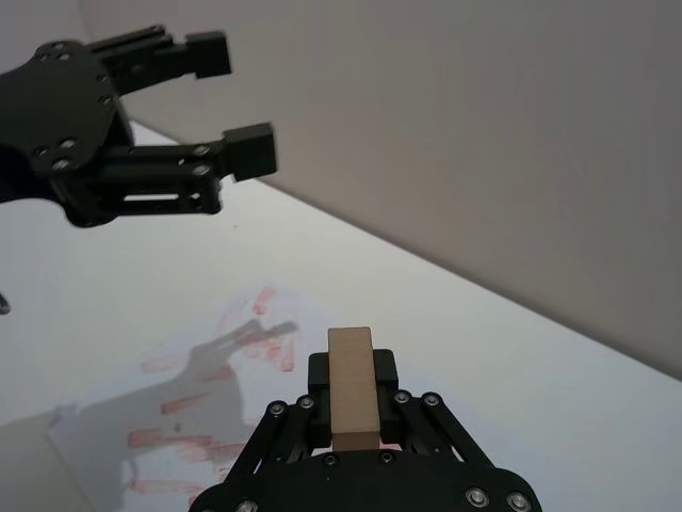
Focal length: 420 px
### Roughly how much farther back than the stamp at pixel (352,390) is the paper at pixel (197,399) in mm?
155mm

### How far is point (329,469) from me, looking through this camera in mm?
106mm

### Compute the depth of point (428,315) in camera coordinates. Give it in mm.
374mm

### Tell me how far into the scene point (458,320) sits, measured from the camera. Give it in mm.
370mm

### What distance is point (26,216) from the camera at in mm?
484mm

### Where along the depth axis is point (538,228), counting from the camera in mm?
343mm

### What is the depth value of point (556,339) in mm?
353mm

